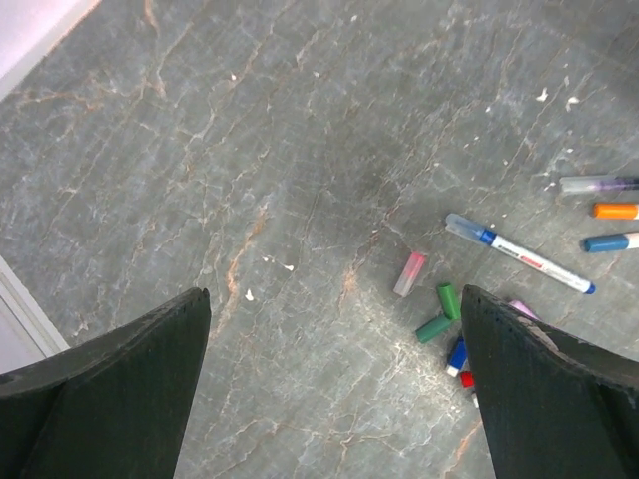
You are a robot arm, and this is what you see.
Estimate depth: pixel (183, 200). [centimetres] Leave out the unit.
41.9
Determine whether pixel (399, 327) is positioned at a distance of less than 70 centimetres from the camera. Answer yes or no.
Yes.
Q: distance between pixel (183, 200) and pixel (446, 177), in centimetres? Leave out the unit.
24.7
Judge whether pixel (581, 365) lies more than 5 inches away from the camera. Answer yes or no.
No.
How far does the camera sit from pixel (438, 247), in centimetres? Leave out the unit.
37.7
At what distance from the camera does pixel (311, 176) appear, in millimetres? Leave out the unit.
396
